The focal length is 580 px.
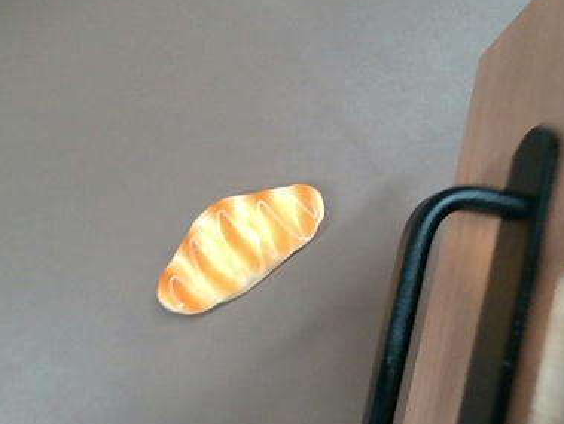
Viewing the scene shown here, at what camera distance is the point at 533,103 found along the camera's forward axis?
21.3 cm

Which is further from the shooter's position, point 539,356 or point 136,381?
point 136,381

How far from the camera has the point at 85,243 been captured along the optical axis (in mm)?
402

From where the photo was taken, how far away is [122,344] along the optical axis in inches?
15.64

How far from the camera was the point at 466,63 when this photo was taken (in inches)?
16.05

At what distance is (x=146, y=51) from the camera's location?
0.412m

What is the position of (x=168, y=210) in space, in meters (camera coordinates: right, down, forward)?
(-0.080, -0.001, 0.403)

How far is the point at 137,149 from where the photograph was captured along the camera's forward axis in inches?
16.01

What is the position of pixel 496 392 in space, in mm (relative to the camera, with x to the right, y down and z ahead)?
(64, 54, 173)

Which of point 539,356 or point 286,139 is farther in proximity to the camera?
point 286,139

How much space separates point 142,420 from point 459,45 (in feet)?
1.119

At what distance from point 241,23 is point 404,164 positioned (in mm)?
150

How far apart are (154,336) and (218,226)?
0.092 meters

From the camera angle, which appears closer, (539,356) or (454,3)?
(539,356)

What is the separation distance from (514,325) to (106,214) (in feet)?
0.990

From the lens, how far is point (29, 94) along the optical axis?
41.1 cm

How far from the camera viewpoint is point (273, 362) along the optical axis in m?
0.396

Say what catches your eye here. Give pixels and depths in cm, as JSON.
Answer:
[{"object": "handle", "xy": [390, 378], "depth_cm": 17.9}, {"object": "small orange bread roll", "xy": [238, 249], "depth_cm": 38.3}]
